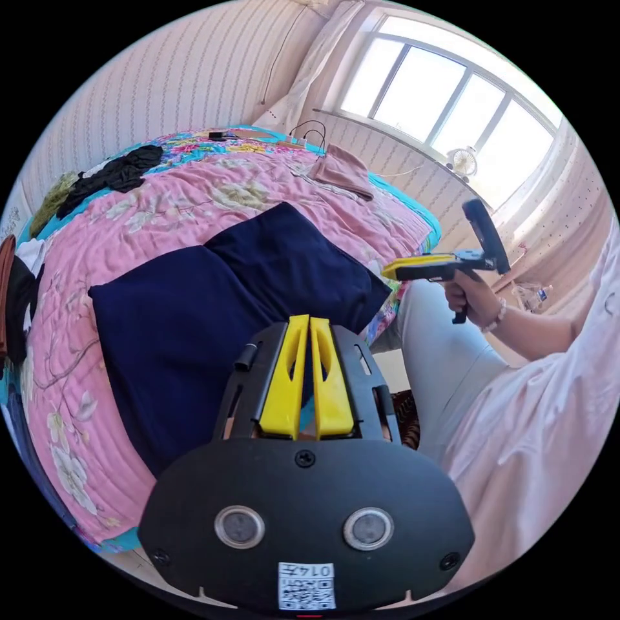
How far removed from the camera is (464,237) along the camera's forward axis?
3.509ft

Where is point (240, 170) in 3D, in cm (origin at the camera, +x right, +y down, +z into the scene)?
(-22.7, -46.7, 44.3)

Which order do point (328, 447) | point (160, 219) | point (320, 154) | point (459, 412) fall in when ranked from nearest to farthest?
point (328, 447), point (459, 412), point (160, 219), point (320, 154)

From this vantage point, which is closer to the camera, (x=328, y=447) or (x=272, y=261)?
(x=328, y=447)

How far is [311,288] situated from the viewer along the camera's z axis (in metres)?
0.282

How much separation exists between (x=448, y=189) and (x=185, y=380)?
1759mm

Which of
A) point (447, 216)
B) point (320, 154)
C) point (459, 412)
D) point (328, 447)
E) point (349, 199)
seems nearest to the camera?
point (328, 447)

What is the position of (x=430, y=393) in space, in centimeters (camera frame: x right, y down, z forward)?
(20.5, 13.3, 25.7)

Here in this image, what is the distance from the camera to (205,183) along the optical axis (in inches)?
14.72

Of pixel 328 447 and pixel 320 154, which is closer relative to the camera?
pixel 328 447

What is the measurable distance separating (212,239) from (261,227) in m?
0.095

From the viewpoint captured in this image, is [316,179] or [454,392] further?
[316,179]

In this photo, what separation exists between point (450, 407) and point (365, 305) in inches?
8.86

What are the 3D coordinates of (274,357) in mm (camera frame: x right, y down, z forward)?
(-18, 20, 87)

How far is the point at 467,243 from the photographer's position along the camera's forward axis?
105.0 centimetres

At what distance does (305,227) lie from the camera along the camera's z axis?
0.326 metres

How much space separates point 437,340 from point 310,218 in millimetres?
374

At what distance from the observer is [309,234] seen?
1.066ft

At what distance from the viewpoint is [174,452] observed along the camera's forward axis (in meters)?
0.130

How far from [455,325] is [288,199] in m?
0.488

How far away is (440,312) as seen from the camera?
327 mm

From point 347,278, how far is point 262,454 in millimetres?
304

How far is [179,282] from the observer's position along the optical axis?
21.9 centimetres
